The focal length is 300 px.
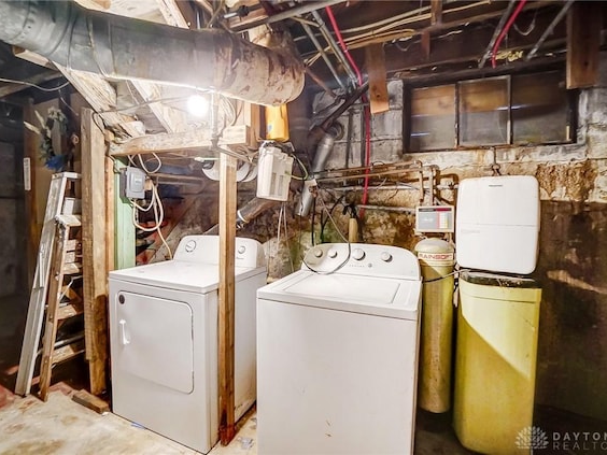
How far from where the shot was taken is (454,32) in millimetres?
1966

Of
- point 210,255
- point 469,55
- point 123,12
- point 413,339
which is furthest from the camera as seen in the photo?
point 210,255

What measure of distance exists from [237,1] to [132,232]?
1.87 m

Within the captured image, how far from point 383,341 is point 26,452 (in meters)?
2.17

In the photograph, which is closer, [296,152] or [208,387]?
[208,387]

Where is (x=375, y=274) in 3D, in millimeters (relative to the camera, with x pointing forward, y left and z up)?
(1936, -455, -305)

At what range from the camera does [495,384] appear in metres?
1.76

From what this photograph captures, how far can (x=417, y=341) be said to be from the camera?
54.1 inches

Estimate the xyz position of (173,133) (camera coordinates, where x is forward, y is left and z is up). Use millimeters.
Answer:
(1944, 871, 626)

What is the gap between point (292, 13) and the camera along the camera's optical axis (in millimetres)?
1308

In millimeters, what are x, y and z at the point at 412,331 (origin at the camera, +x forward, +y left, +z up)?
(1311, -469, -452)

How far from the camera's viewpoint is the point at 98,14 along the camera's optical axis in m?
1.06

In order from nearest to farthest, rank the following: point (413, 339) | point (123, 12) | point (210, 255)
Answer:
point (413, 339)
point (123, 12)
point (210, 255)

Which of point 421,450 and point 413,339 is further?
point 421,450

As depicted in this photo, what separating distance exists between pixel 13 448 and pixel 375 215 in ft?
9.35

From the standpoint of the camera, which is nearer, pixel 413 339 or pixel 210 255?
pixel 413 339

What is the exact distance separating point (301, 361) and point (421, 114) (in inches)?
83.0

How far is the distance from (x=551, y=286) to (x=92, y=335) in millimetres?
3353

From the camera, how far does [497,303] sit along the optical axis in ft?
5.72

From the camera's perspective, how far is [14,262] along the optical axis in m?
3.75

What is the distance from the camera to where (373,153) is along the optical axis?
2.53 metres

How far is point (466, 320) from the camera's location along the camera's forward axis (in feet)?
6.10

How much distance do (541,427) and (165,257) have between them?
135 inches
